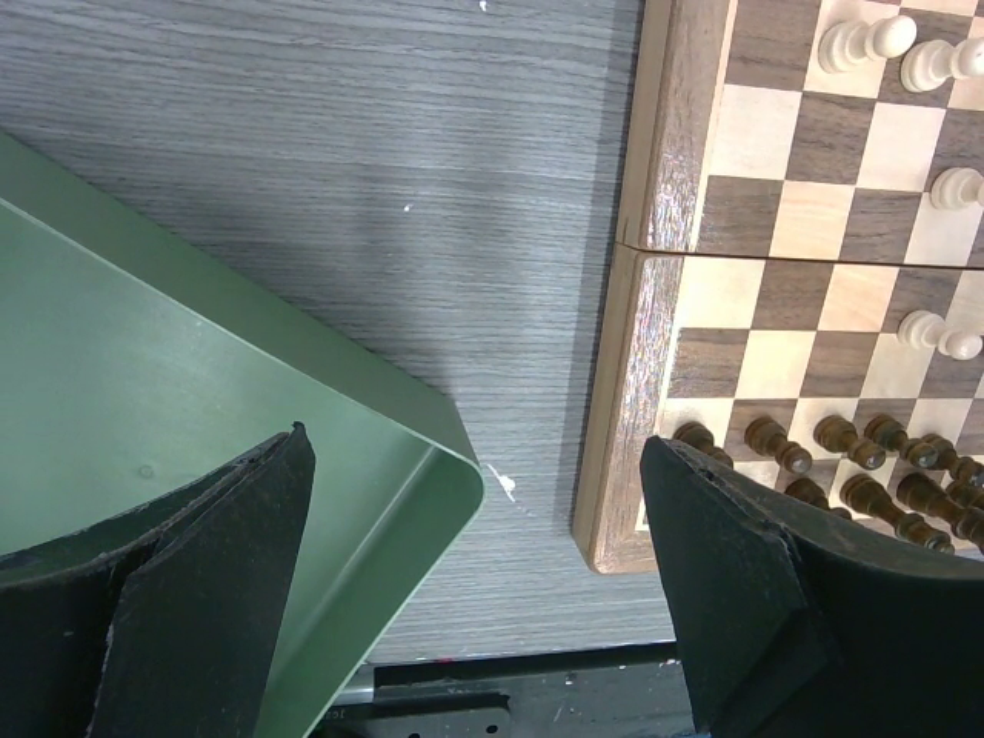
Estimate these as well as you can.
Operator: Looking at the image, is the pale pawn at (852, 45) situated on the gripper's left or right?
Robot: right
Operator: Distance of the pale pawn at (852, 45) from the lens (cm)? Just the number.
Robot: 19.5
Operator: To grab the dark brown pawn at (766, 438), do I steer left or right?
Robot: right
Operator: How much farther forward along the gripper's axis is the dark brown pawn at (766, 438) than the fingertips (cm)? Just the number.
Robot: 5.4
